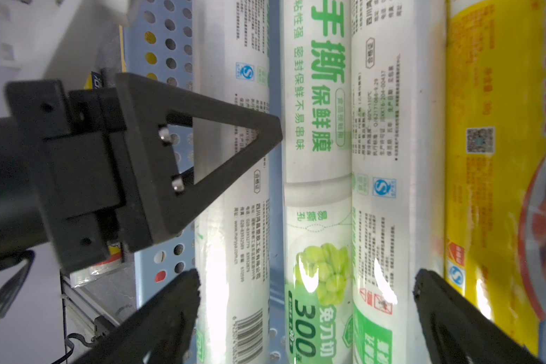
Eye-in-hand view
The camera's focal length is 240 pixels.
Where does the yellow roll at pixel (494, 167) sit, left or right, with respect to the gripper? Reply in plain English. The yellow roll at pixel (494, 167) lies to the gripper's right.
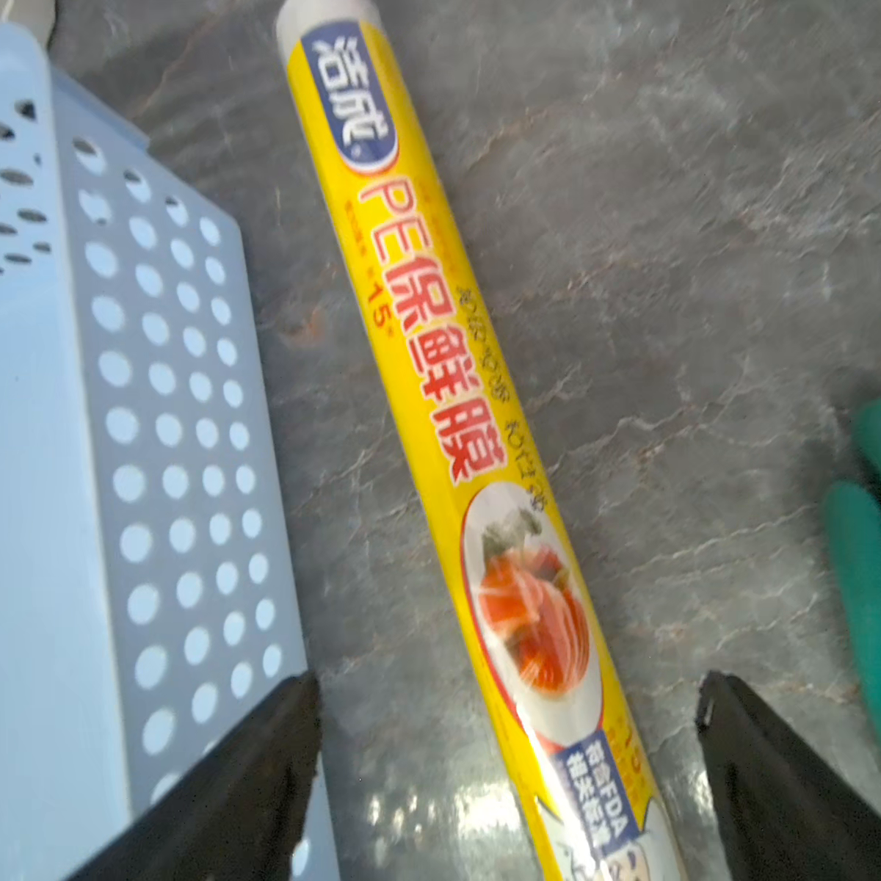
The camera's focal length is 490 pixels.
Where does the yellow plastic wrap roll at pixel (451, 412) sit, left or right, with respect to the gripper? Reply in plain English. The yellow plastic wrap roll at pixel (451, 412) lies to the gripper's left.
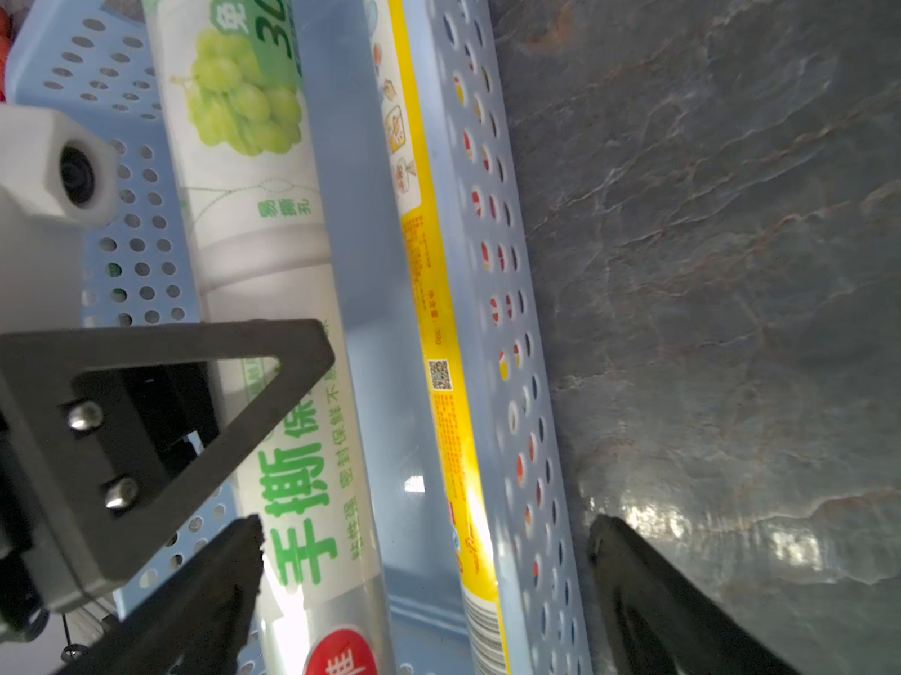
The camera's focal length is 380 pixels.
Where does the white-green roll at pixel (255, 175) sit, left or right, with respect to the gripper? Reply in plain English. The white-green roll at pixel (255, 175) lies to the gripper's left.
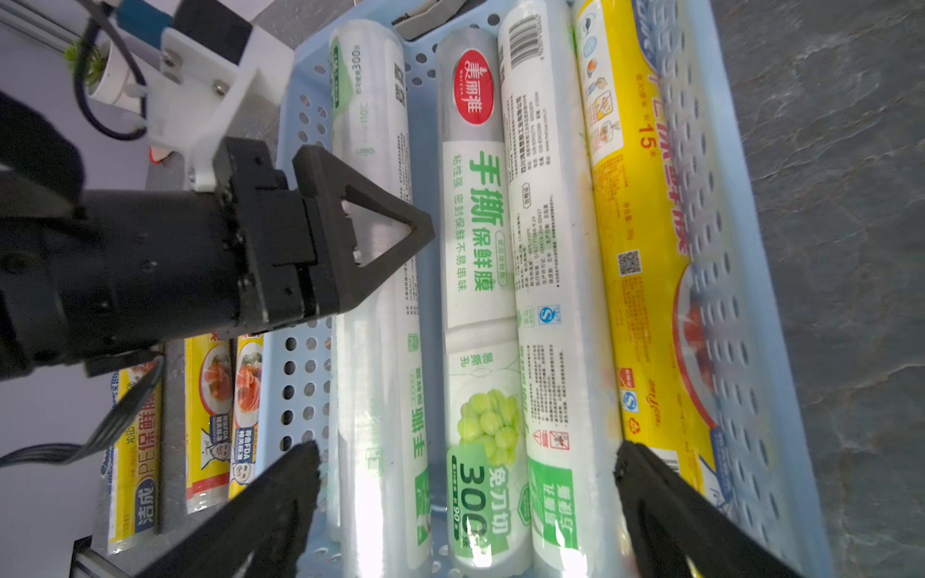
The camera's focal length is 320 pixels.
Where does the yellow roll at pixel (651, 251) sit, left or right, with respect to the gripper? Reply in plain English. The yellow roll at pixel (651, 251) lies to the gripper's right.
